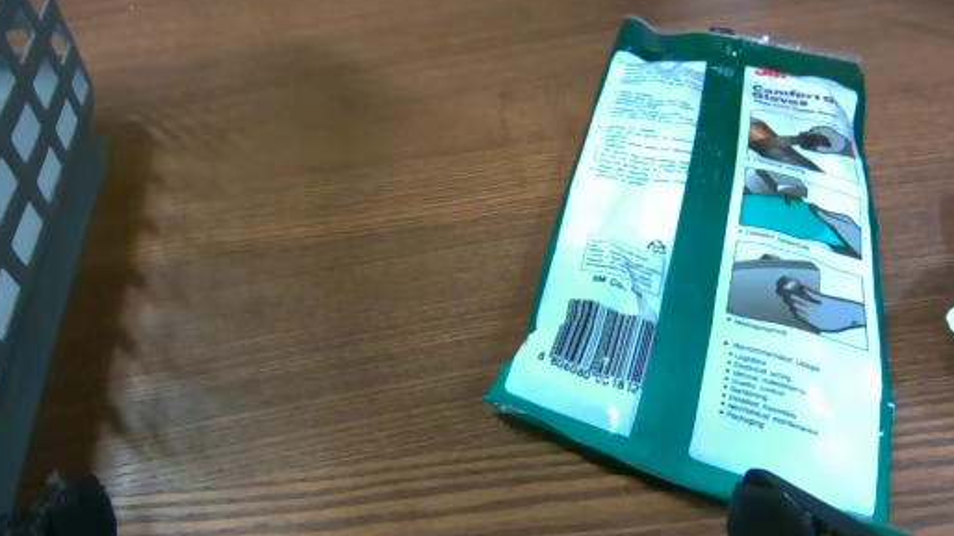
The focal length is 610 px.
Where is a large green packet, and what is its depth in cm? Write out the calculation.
Position in the image: (696, 362)
Edge pixels: (556, 231), (881, 299)
Size in pixels = √((881 - 556)² + (299 - 231)²) = 332 px
Actual size ≈ 13.2 cm
Depth = focal length × actual size / size in pixels = 610 × 13.2 / 332 = 24.3 cm
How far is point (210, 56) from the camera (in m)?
0.41
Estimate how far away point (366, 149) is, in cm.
34.1
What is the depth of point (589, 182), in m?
0.29
